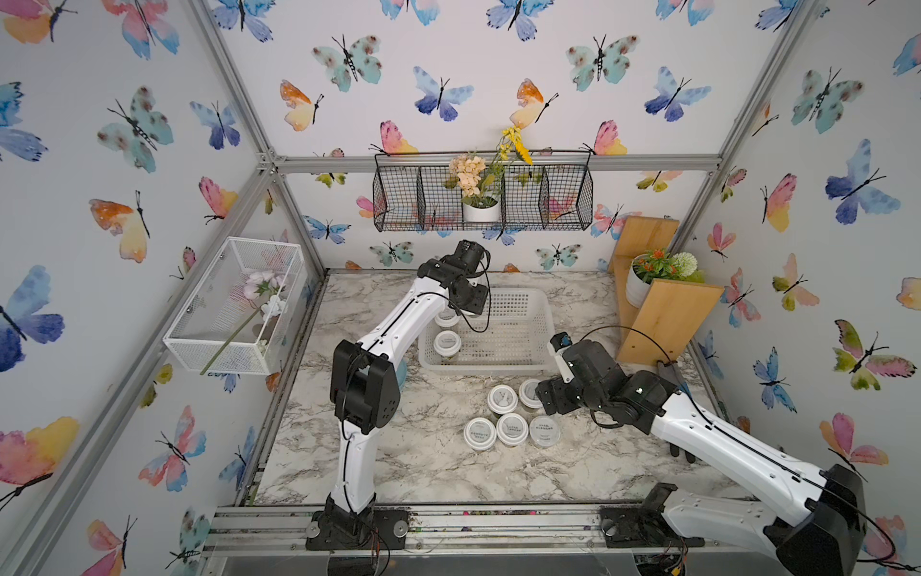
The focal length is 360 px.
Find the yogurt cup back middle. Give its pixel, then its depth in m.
(501, 399), 0.871 m
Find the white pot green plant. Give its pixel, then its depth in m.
(644, 268), 0.943 m
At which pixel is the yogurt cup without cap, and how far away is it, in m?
(544, 431), 0.838 m
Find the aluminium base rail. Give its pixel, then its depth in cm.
(474, 531), 76.3 cm
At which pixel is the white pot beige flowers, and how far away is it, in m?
(478, 179), 0.838 m
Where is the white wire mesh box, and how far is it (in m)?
(247, 306), 0.750 m
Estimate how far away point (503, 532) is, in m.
0.75
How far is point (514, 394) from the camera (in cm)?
87.7
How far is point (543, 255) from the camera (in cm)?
121.1
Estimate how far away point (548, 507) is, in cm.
78.4
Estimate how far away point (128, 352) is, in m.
0.57
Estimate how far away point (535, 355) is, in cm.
100.9
